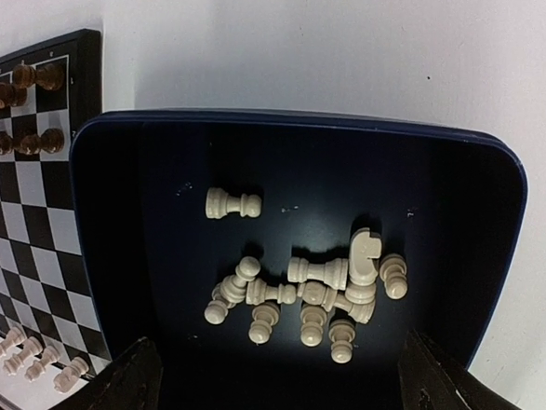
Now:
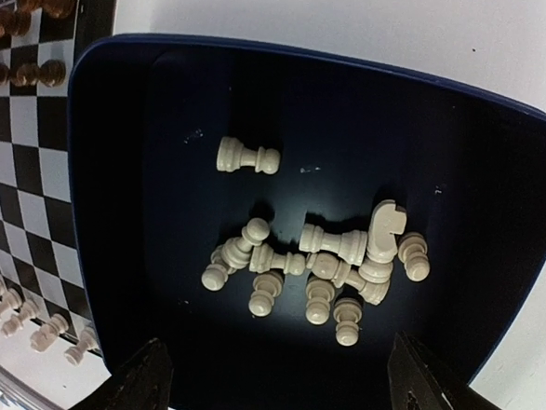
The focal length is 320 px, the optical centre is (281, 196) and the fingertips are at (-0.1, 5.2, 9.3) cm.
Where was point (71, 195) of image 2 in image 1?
[81, 248]
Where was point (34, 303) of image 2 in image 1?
[55, 348]
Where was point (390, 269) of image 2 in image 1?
[373, 290]
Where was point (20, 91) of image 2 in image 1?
[25, 158]
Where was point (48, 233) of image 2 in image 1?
[63, 283]
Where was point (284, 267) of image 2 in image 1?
[277, 298]
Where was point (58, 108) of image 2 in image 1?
[61, 171]
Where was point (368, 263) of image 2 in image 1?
[351, 287]
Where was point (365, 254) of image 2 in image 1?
[347, 279]
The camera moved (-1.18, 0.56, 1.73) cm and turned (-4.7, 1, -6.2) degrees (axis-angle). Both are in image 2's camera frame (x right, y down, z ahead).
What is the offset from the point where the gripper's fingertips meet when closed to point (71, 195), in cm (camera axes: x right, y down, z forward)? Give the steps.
Match in image 1: (81, 248)
Lens distortion: too large to triangulate
Estimated depth ≈ 11.0 cm
Right of the camera ≈ -8.5 cm
Down from the camera ≈ 0.0 cm
Offset = (right, down, depth) - fingertips = (-8.5, 0.0, 11.0) - (-0.1, 5.2, 9.3) = (-8.4, -5.2, 1.7) cm
Would closing now pinch that exact spot? no
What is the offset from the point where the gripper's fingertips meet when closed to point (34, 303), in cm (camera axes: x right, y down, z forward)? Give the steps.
Match in image 1: (55, 348)
Lens distortion: too large to triangulate
Estimated depth ≈ 21.1 cm
Right of the camera ≈ -21.6 cm
Down from the camera ≈ 9.4 cm
Offset = (right, down, depth) - fingertips = (-21.6, 9.4, 21.1) - (-0.1, 5.2, 9.3) = (-21.5, 4.2, 11.8) cm
Would closing now pinch that exact spot? no
